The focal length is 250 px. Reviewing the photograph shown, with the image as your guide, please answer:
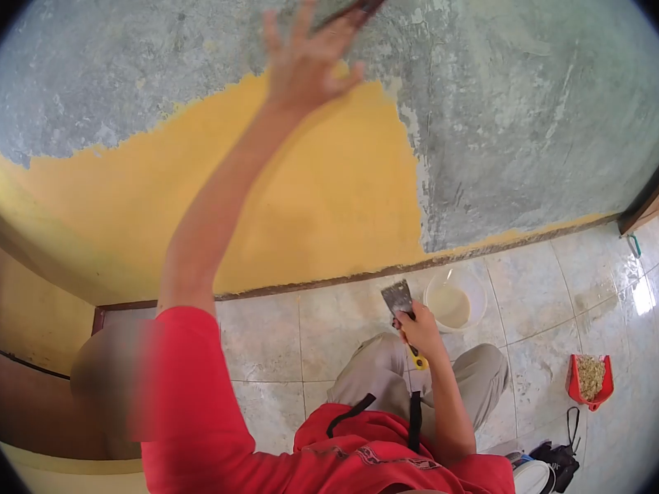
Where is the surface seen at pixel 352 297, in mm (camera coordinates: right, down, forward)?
(90, 196, 975)

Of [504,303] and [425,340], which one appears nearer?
[425,340]

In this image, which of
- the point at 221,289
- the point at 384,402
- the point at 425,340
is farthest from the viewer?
the point at 221,289

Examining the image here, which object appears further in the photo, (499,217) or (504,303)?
(504,303)

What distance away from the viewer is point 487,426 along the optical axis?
59.7cm

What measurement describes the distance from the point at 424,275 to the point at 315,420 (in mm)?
663

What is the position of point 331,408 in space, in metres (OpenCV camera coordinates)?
(0.004, 0.381, 0.514)

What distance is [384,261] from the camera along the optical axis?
0.868 meters

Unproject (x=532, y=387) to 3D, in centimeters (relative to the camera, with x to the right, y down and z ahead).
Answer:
(76.0, 52.6, 60.5)

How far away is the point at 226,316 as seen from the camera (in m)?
1.052

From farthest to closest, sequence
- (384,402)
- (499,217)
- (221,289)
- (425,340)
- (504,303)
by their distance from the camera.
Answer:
(221,289) > (504,303) > (499,217) > (384,402) > (425,340)

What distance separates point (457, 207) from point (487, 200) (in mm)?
93

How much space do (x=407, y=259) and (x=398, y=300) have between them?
380 mm

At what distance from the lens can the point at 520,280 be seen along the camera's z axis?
31.24 inches

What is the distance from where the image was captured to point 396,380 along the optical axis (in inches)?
23.70

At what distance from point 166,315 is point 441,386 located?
438mm

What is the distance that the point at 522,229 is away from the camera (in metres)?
0.739

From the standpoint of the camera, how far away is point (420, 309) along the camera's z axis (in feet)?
1.482

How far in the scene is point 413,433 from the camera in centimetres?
42.6

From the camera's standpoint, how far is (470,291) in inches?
31.16

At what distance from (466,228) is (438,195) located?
227 millimetres

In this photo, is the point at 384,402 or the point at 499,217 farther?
the point at 499,217

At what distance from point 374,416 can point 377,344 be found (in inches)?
10.39
